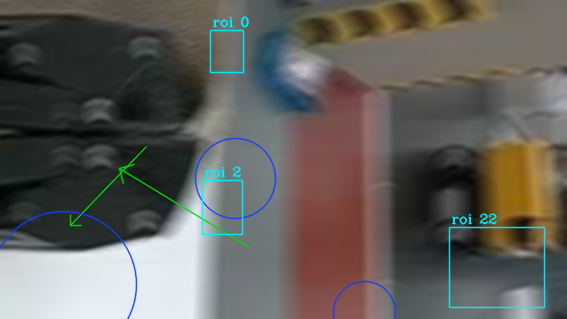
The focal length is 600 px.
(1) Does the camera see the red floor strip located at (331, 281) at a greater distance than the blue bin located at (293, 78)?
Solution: Yes
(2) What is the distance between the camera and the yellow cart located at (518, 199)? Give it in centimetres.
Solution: 379
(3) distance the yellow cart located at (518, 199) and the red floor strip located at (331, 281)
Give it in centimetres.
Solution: 177
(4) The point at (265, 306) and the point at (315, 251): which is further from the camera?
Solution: point at (315, 251)
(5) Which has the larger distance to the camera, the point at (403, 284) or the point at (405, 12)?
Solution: point at (403, 284)
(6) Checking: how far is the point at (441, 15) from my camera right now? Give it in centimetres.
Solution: 218
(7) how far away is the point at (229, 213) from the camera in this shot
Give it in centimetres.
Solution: 205
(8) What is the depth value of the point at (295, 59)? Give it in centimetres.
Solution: 227
